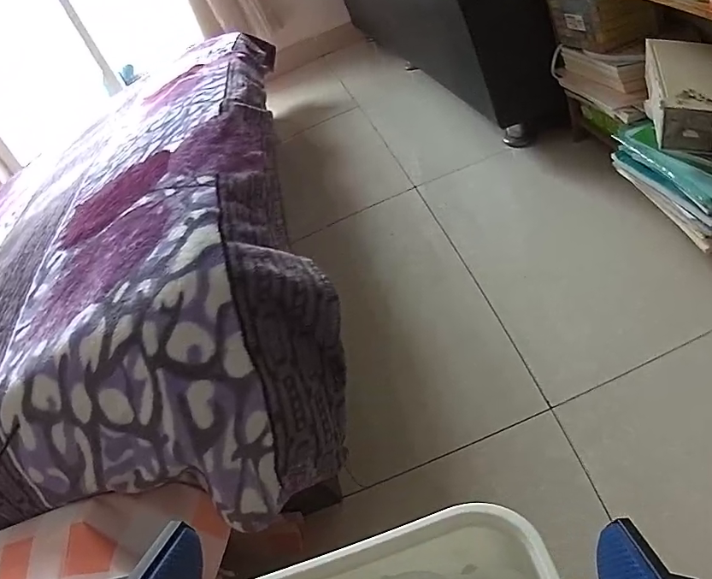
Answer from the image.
[request] Which has the lower depth value, the point at (518,341) or the point at (283,163)? Return JSON.
[reply] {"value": "point at (518,341)"}
[request] Which has the lower depth value, the point at (88,339) or the point at (703,45)? Return JSON.
[reply] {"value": "point at (88,339)"}
[request] Which has the lower depth value, the point at (496,330) or the point at (164,248)? Return JSON.
[reply] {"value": "point at (164,248)"}
[request] What depth does the camera see the point at (357,97) at? In mm, please. Return JSON.
[reply] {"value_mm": 1564}
[request] What is the Euclidean distance between the point at (283,163) and the point at (357,97)? In mm, please. Return JSON.
[reply] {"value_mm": 357}
[request] How far are the point at (518,341) and the point at (164,248) from each other? In mm, please. Return JSON.
[reply] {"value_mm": 456}
